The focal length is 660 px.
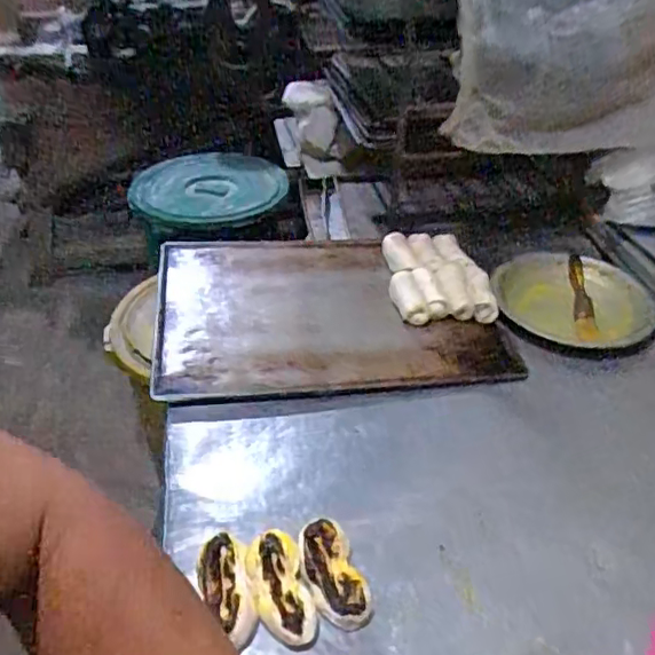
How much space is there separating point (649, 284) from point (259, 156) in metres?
1.195

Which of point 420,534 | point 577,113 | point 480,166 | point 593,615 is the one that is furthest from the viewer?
point 480,166

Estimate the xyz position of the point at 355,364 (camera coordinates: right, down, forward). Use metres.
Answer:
(0.035, 0.046, 0.823)

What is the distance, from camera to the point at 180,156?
1812mm

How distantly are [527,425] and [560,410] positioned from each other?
5.2 cm

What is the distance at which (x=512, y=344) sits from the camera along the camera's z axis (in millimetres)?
863

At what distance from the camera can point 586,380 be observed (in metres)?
0.823

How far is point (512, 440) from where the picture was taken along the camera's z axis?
75.2 cm

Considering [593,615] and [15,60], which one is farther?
[15,60]

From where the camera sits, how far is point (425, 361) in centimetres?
83.2

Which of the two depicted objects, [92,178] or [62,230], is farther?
[62,230]

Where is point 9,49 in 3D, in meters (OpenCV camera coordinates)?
(-1.078, -0.942, 2.246)

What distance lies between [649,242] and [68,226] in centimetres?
207.5

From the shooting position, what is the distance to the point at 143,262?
225.1cm

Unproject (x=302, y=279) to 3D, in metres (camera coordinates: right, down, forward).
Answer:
(-0.036, -0.069, 0.962)

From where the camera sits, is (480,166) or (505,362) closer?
(505,362)

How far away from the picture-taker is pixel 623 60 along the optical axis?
0.876 meters

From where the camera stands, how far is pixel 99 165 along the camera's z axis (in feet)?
6.896

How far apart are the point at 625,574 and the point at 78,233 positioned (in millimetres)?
2177

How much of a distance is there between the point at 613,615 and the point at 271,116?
1415mm

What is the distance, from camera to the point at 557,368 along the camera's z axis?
84.1 cm

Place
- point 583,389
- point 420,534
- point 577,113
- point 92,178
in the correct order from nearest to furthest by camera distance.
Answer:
point 420,534 → point 583,389 → point 577,113 → point 92,178

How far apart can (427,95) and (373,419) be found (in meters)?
0.530
